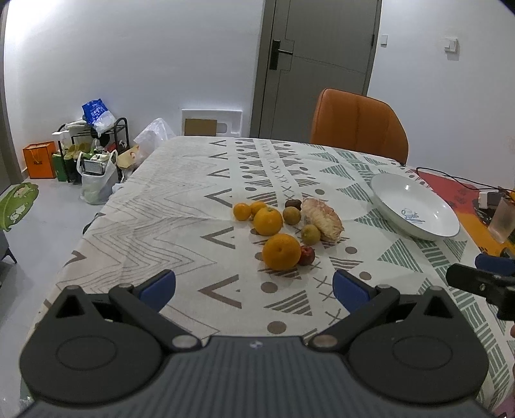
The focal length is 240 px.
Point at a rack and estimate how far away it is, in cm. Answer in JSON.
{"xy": [123, 130], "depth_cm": 162.4}
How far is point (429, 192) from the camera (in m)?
0.425
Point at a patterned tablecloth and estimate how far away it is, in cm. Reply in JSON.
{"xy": [180, 206], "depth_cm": 34.2}
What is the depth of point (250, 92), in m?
1.595
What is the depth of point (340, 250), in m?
0.307
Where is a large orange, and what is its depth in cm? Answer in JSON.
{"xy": [281, 251], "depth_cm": 25.4}
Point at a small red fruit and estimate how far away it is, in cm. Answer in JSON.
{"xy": [307, 255], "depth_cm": 27.4}
